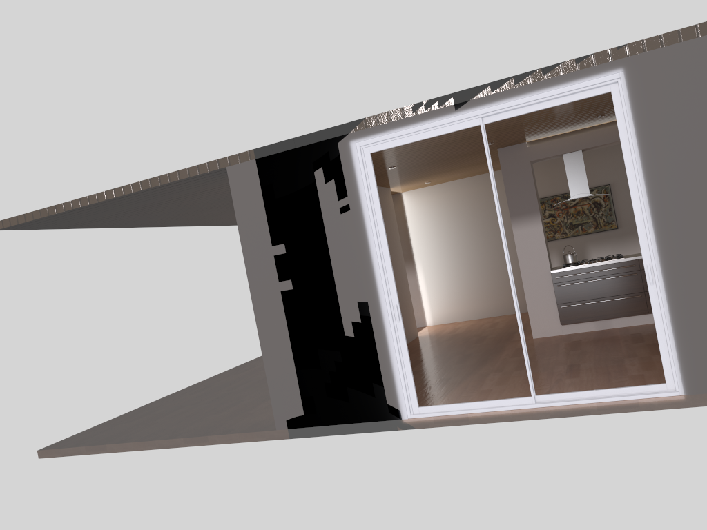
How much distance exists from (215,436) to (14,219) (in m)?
3.55

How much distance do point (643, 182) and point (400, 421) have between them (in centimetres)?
293

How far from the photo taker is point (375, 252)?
18.6 feet

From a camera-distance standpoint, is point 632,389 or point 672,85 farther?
point 632,389

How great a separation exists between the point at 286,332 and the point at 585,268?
14.3 ft

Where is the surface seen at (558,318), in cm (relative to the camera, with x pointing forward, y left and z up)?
(843, -282, -74)

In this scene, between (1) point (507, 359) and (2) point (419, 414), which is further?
(1) point (507, 359)

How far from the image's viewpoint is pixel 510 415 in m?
5.33

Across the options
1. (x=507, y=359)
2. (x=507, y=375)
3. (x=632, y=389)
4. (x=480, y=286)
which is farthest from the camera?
(x=480, y=286)

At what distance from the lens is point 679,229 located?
4755 millimetres

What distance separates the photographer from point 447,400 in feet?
19.9

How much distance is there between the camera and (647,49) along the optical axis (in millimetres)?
4746

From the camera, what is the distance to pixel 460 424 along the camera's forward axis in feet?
18.0

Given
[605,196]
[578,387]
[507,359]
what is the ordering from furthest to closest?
[605,196], [507,359], [578,387]

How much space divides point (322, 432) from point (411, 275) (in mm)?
6517

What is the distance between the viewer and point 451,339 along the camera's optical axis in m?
9.93

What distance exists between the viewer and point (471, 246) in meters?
11.7

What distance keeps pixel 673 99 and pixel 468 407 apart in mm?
3028

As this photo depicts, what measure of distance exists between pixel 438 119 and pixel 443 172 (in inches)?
191

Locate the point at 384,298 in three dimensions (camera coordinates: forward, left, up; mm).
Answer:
(5660, -290, -310)

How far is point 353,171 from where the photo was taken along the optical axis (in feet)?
18.6

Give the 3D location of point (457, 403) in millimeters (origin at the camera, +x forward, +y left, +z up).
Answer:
(5537, -940, -1252)

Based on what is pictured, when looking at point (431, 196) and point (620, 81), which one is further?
point (431, 196)
